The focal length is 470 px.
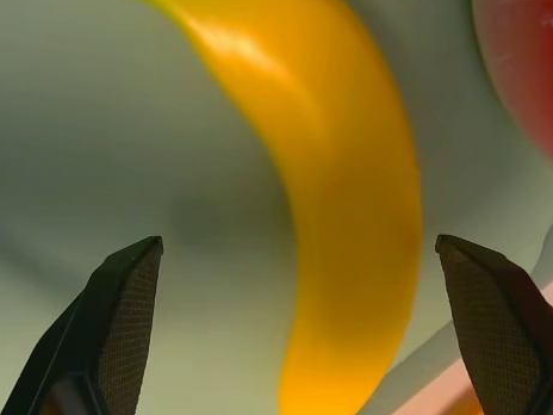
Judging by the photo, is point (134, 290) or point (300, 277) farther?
point (300, 277)

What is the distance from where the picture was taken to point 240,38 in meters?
0.11

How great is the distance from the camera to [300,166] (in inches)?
5.18

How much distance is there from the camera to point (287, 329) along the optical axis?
0.16 m

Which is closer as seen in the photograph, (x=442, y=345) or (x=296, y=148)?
(x=296, y=148)

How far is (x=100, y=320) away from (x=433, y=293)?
0.402 ft

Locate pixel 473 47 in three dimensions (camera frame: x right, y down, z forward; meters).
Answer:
(0.059, -0.048, 0.143)

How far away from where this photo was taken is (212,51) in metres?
0.12

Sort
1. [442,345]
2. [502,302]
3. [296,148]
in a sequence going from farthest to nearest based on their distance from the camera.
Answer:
1. [442,345]
2. [296,148]
3. [502,302]

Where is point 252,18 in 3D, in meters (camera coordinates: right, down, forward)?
(-0.006, -0.045, 0.113)

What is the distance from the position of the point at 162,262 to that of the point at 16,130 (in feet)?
0.18

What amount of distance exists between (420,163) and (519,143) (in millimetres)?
37

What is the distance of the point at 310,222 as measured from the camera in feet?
0.46

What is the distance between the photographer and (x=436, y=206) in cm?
16.2

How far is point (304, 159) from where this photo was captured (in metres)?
0.13

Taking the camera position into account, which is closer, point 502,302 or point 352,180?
point 502,302

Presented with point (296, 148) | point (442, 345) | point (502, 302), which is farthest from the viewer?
point (442, 345)

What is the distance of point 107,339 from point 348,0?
0.10 m

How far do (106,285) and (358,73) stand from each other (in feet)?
0.27

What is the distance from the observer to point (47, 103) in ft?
0.38

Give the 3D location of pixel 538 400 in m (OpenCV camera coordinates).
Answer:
(0.045, 0.033, 0.080)

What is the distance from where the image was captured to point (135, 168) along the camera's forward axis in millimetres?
129
